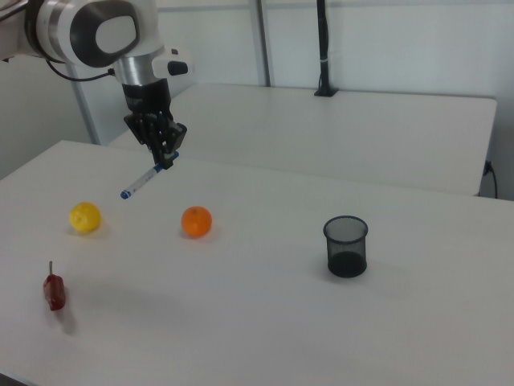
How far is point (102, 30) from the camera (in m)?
0.662
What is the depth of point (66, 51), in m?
0.670
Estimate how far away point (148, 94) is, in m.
0.799
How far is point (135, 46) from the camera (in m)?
0.742
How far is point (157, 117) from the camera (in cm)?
83.9
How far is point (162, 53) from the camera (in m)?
0.780
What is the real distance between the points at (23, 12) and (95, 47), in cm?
12.7
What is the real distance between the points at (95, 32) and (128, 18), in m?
0.060
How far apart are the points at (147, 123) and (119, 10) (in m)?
0.226
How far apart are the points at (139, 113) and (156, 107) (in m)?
0.031
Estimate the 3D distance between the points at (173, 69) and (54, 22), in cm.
19.2
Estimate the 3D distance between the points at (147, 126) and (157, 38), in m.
0.165
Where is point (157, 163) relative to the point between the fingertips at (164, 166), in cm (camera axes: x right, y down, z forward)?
-1.1, -0.4, -0.6
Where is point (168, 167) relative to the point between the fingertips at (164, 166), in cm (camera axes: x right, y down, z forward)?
1.1, 0.4, -1.6
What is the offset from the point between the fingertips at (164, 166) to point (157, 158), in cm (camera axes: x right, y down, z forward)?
-1.1, -1.4, -1.2
